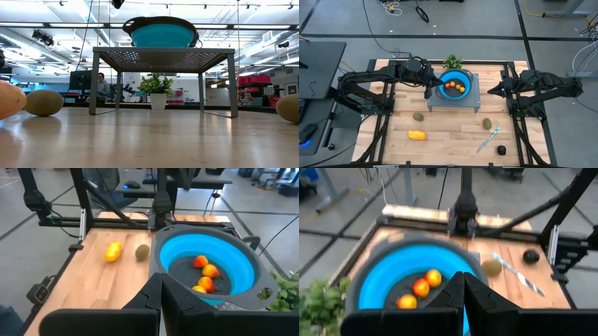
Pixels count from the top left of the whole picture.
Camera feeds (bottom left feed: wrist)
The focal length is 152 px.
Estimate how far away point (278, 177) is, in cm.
383.7
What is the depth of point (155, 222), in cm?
76.1
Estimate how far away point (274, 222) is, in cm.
253.7
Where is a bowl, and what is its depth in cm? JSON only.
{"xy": [186, 244], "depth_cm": 36.9}
